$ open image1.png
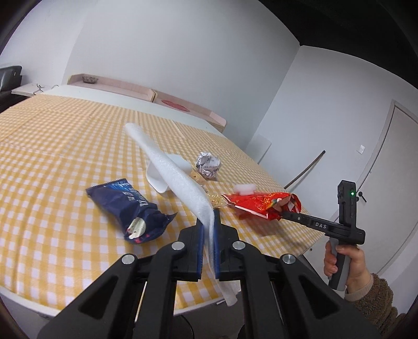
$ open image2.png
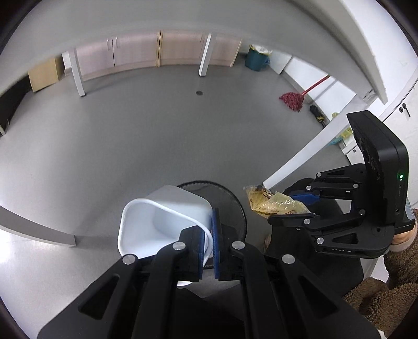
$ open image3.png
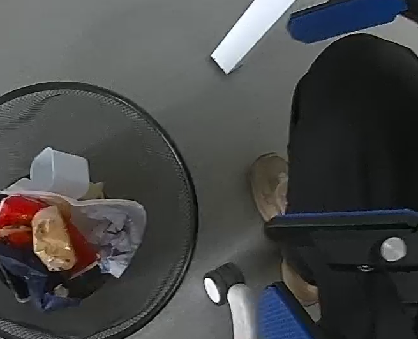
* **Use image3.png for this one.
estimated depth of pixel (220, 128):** 2.5 feet
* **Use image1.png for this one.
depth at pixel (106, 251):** 0.5 feet
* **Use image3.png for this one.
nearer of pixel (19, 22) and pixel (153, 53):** pixel (19, 22)
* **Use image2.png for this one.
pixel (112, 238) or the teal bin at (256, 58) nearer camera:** pixel (112, 238)
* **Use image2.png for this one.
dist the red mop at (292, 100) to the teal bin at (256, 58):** 2.1 feet
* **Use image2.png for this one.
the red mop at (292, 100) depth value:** 4.4 feet
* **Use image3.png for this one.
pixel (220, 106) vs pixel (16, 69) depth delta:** 0.5 feet
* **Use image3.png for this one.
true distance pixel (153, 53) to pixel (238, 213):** 1.2 feet
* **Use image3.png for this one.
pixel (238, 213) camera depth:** 2.4 feet
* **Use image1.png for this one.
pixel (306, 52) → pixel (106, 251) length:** 9.7 feet
